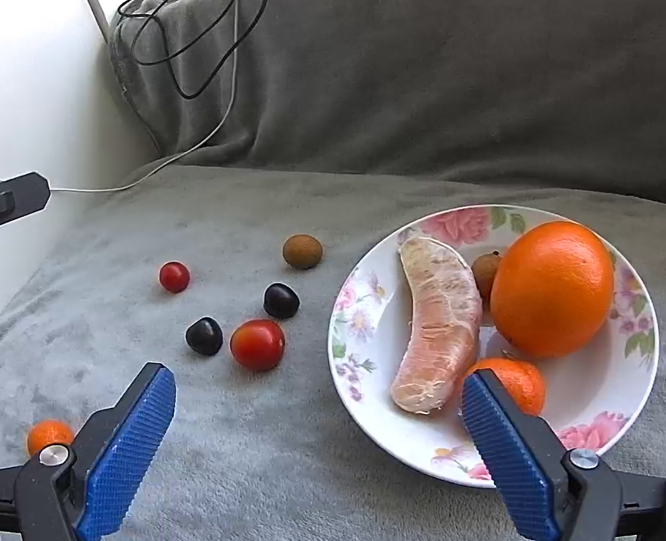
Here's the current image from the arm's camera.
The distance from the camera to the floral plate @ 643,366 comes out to 15.7 cm.
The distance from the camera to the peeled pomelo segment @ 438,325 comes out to 21.3 cm.
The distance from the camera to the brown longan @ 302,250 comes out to 29.5 cm.
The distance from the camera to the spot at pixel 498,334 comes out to 21.7 cm.
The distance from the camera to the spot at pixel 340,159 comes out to 41.0 cm.
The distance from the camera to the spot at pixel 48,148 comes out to 40.0 cm.
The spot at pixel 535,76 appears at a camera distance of 26.5 cm.
